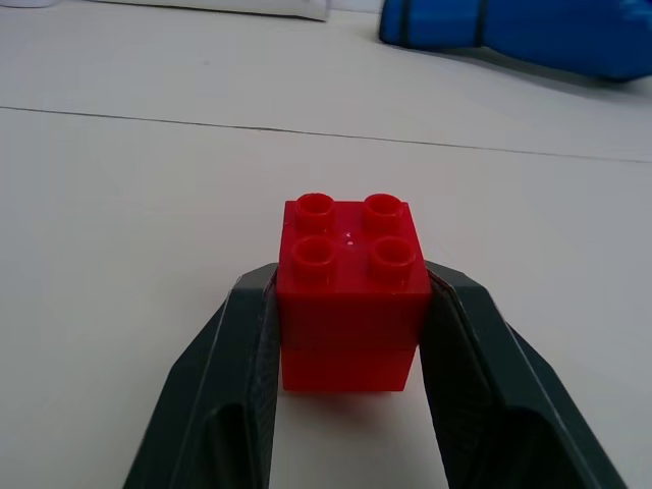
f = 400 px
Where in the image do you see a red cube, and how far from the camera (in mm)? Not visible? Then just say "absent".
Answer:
<350, 295>, 76 millimeters
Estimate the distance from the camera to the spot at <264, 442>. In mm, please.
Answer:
~65 millimeters
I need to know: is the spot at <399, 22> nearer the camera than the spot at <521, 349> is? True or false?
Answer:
false
